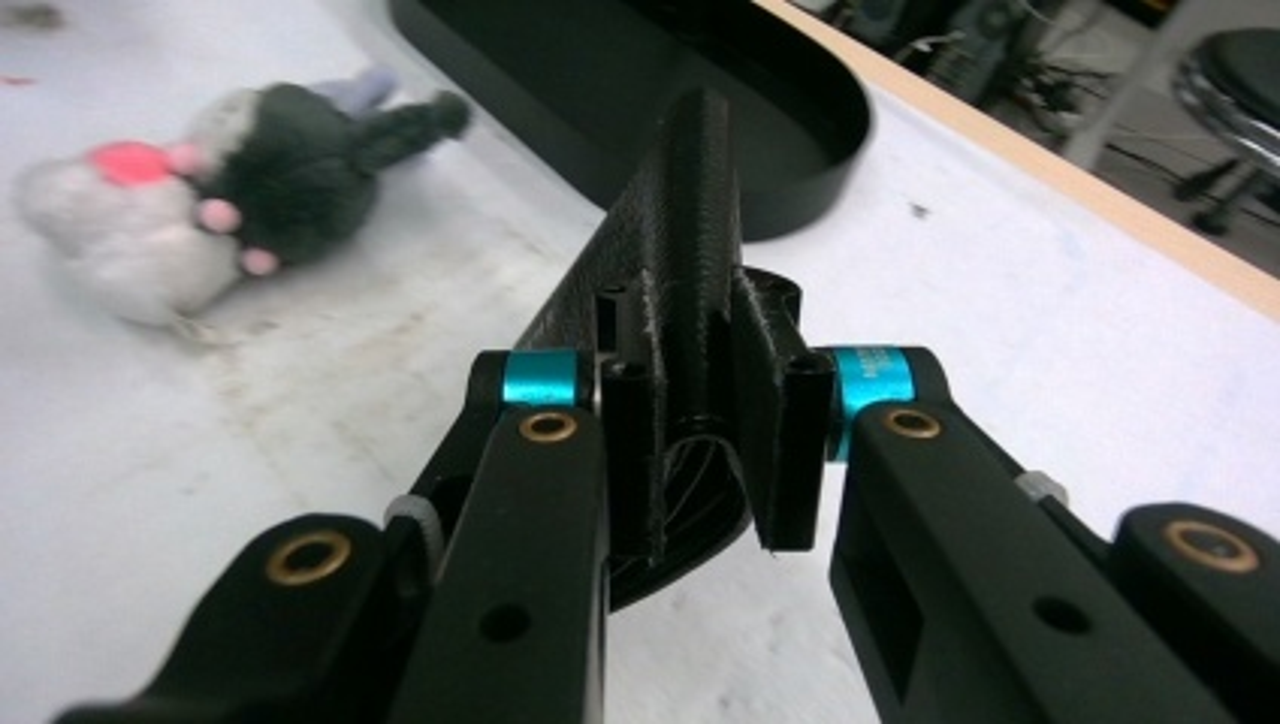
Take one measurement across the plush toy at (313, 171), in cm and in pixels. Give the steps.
True span ≈ 12.3 cm
Edges: (68, 263), (466, 114)
Apparent span = sqrt((466 - 68)^2 + (263 - 114)^2) = 425 px
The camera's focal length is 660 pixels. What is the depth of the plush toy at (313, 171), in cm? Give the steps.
Distance = focal length * true span / apparent span = 660 * 12.3 / 425 = 19.1 cm
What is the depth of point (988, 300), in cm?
27.9
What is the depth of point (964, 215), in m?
0.313
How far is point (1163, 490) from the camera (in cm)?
23.1
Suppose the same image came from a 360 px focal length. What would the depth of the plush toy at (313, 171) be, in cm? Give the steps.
Distance = focal length * true span / apparent span = 360 * 12.3 / 425 = 10.4 cm
